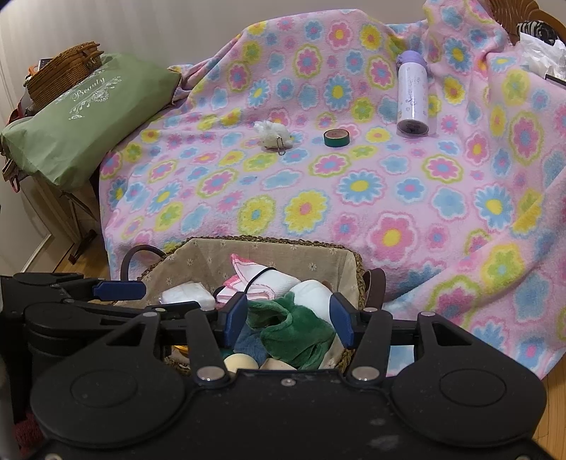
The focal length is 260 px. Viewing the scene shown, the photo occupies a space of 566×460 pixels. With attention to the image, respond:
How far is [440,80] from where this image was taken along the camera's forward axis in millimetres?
412

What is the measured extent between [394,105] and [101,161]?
0.650m

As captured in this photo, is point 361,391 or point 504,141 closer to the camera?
point 361,391

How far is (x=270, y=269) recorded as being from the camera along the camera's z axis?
288mm

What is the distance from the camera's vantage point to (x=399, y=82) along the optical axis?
447 millimetres

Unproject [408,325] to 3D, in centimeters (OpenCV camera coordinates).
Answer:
(4.3, 3.3, 8.5)

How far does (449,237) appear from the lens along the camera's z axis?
0.260 m

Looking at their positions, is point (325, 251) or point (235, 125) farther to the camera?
point (235, 125)

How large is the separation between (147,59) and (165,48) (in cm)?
8.5

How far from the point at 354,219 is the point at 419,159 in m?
0.179

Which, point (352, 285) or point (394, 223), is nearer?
point (352, 285)

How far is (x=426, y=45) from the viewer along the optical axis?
1.327 ft

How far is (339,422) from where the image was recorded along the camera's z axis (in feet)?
0.138

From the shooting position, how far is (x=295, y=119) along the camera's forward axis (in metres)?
0.549

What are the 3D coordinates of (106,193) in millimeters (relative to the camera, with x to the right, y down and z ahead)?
(-418, -93, 494)

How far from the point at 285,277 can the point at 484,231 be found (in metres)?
0.240

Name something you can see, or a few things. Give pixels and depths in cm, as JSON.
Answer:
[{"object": "green cushion", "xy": [85, 116], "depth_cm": 43.1}]

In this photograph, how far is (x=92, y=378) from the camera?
0.044m
